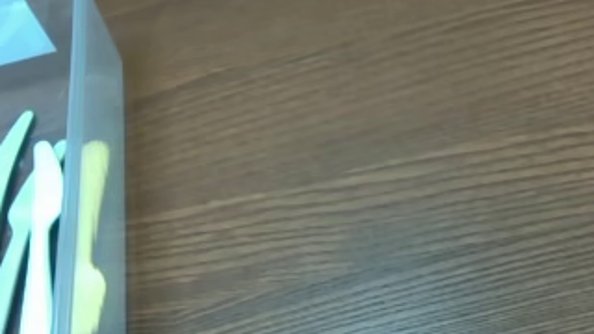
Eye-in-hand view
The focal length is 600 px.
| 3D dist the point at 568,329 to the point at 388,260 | 107 millimeters. |
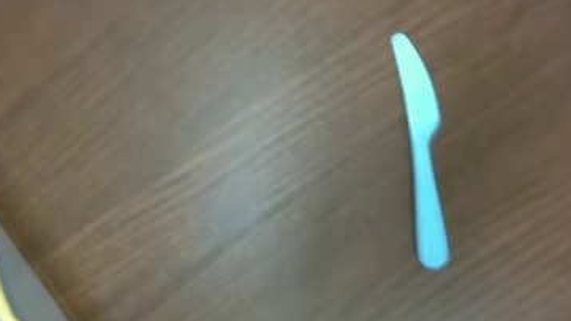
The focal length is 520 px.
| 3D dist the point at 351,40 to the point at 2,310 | 334 millimeters. |
